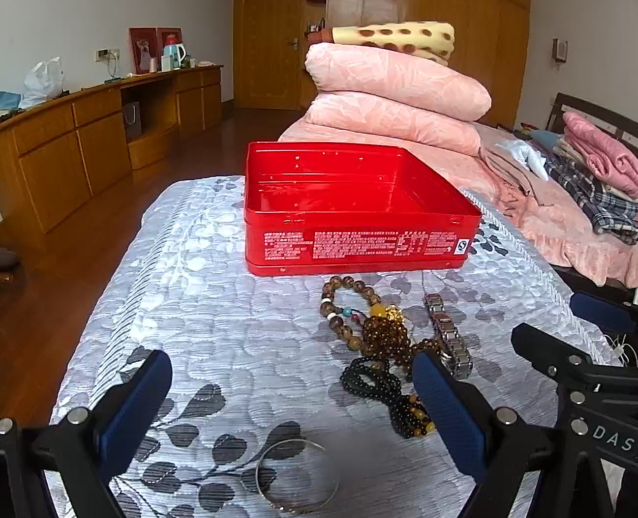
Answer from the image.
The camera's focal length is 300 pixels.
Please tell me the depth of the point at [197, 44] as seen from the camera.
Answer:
96.9 inches
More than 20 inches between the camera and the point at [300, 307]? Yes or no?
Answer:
no
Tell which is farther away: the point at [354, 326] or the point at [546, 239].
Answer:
the point at [546, 239]
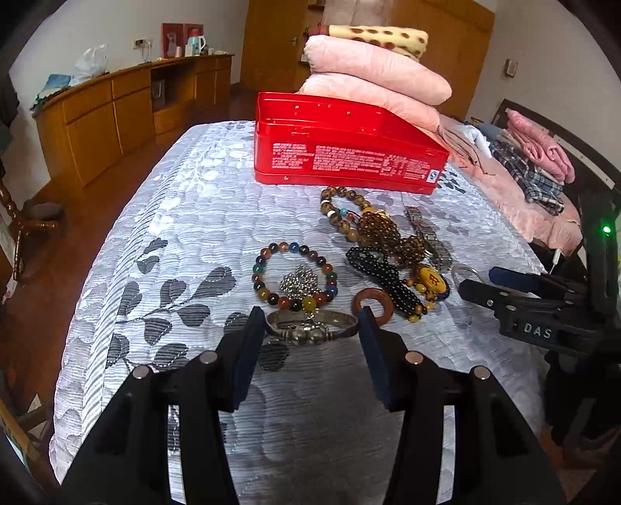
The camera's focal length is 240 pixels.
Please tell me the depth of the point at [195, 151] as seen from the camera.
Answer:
11.2 inches
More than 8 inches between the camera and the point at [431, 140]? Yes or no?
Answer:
yes
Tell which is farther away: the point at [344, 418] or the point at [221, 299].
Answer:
the point at [221, 299]
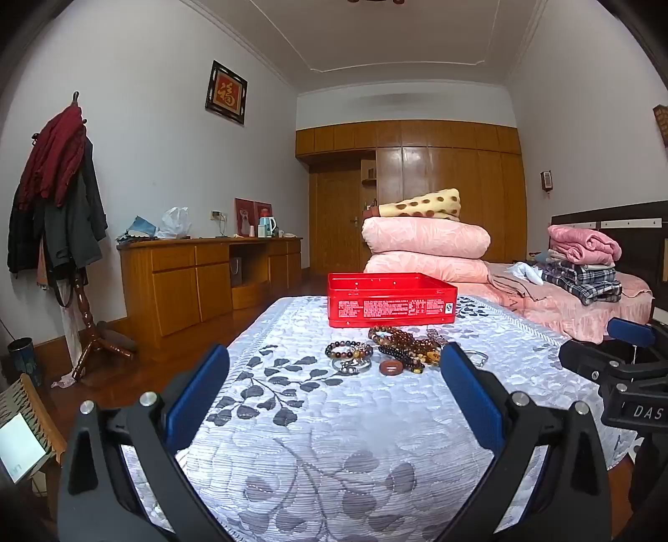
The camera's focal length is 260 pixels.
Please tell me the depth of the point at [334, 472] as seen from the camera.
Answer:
5.4 inches
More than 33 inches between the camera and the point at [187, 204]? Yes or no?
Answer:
yes
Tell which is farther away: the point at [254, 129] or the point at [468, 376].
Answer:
the point at [254, 129]
